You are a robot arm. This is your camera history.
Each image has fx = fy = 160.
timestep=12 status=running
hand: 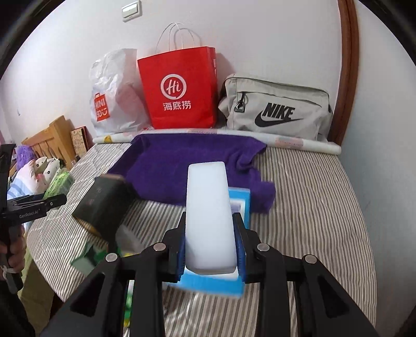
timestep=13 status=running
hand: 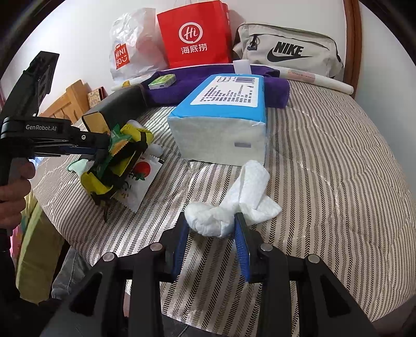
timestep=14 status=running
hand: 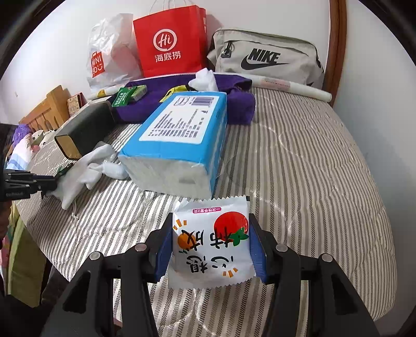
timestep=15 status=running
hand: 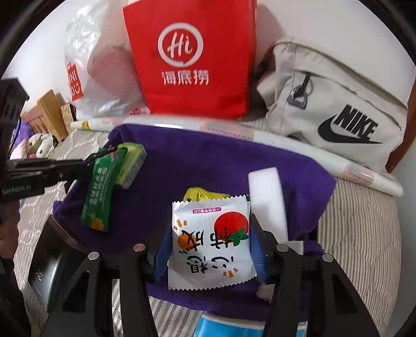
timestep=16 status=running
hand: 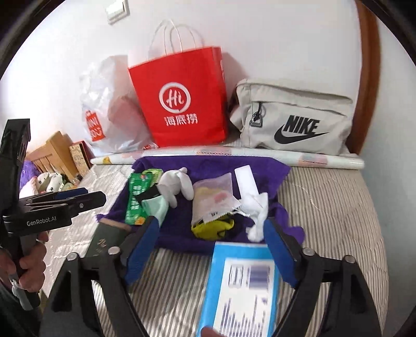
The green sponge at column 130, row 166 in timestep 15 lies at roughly 211 millimeters from the camera.
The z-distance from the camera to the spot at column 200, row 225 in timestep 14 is 96 millimeters.
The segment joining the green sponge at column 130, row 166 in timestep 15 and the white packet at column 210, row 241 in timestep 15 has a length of 173 millimeters.
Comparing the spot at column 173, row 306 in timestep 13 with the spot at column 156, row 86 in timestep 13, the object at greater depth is the spot at column 156, row 86 in timestep 13.
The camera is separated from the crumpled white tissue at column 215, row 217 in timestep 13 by 104 millimeters.
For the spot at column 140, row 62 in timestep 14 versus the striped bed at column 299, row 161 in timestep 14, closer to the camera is the striped bed at column 299, row 161 in timestep 14.
